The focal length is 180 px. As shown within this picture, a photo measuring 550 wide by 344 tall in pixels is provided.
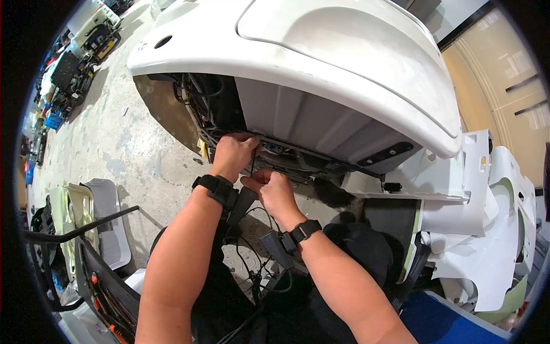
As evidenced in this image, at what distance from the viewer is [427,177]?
1.570 feet

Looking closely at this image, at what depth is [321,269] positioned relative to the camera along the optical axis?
247 mm

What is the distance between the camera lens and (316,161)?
431mm

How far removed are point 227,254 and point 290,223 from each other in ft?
1.84

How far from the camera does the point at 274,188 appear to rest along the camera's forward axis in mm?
305

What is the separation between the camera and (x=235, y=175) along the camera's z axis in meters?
0.28

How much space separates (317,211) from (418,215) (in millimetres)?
432

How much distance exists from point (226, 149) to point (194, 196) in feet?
0.31

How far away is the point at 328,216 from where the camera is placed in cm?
77.1

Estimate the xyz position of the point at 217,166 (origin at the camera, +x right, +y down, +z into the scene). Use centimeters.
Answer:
(-10.9, -2.3, 25.7)

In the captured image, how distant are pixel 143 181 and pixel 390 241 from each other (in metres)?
1.13

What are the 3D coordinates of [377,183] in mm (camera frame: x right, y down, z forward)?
(338, 9, 605)

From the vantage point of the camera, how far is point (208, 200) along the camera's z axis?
234 millimetres

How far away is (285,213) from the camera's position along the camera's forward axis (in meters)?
0.29

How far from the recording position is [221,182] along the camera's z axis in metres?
0.25

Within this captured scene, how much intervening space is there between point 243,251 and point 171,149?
0.57m

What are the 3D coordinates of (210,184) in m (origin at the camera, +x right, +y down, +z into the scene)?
(-0.112, 0.005, 0.241)
